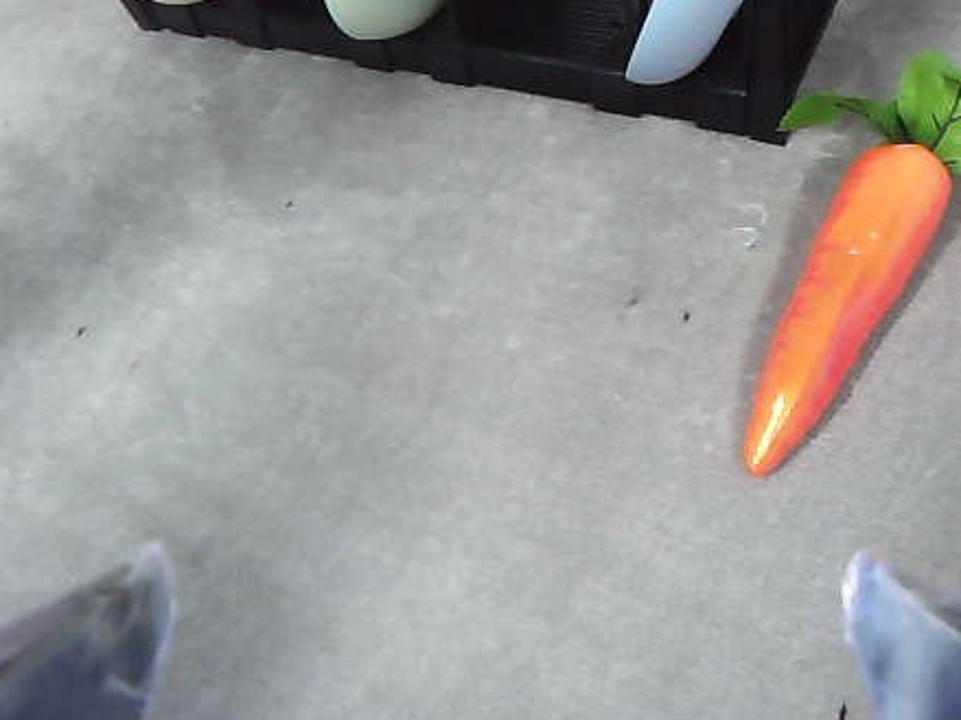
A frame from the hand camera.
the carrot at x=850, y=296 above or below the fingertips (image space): above
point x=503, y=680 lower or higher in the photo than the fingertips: lower
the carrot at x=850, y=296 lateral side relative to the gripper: right
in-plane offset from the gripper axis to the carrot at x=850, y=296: 12.4 centimeters right and 2.7 centimeters down
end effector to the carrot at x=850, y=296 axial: 23.7 centimeters
